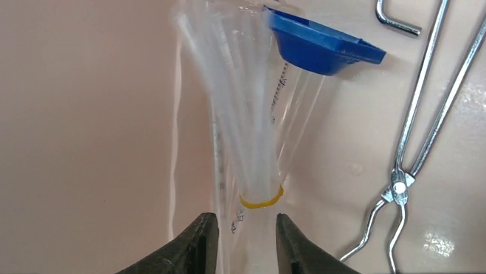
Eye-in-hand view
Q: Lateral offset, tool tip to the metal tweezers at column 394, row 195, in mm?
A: right 78 mm
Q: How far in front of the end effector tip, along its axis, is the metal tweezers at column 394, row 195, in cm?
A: 1.9 cm
